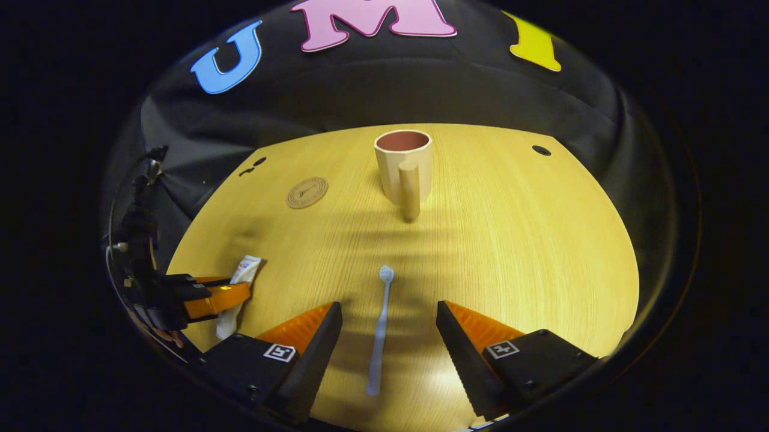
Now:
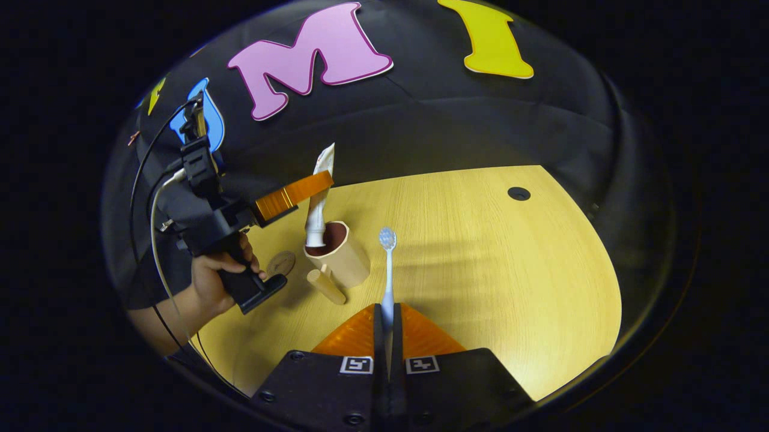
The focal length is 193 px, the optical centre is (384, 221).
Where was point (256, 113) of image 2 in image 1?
[307, 45]
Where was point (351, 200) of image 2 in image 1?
hidden
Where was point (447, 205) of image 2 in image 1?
[487, 148]
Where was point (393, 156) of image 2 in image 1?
[433, 104]
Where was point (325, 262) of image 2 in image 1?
[412, 158]
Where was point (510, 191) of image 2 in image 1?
[534, 147]
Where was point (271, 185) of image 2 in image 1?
[291, 122]
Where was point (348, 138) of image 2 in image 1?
[397, 80]
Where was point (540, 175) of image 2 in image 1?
[554, 143]
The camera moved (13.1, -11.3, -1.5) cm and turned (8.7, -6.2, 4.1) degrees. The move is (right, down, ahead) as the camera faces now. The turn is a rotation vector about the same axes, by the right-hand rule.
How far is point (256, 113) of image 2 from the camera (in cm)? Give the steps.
Same point in image 1: (307, 45)
Lens distortion: too large to triangulate
Estimated depth ≈ 32.4 cm
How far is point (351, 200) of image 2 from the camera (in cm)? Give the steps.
Same point in image 1: hidden, so can't triangulate
Estimated depth ≈ 50.8 cm
